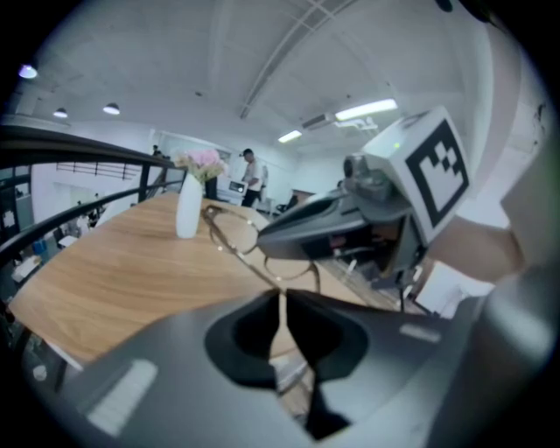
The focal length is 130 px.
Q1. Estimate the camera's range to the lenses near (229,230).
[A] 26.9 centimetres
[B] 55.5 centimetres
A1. B

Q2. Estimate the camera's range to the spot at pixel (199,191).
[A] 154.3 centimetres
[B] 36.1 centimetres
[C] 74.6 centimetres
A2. B

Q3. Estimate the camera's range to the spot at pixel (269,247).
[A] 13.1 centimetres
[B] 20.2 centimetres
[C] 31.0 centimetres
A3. A

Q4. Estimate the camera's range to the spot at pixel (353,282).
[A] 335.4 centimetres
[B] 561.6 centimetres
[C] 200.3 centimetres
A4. C

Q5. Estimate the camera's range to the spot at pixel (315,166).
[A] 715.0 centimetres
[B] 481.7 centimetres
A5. B

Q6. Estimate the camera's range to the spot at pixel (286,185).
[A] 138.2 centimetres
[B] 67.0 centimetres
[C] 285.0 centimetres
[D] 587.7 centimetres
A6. D

